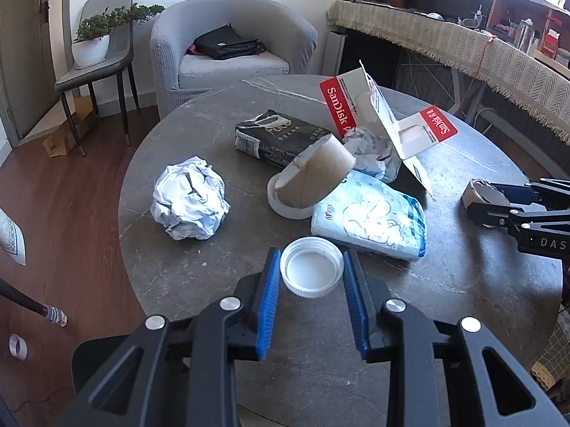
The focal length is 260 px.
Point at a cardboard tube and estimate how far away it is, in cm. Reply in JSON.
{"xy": [314, 175], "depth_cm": 14.3}
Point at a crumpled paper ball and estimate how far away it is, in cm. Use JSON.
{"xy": [189, 197], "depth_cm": 13.2}
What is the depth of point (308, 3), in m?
1.36
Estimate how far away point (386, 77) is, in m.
1.62
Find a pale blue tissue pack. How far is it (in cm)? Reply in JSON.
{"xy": [370, 221], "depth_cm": 15.5}
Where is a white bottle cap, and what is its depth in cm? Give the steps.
Location: (312, 267)
Edge pixels: (312, 236), (312, 298)
Apparent span = 298 - 236 = 62 px
True span ≈ 2.9 cm
Depth = focal length × true span / apparent span = 260 × 2.9 / 62 = 12.2 cm
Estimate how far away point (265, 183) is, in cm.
20.0
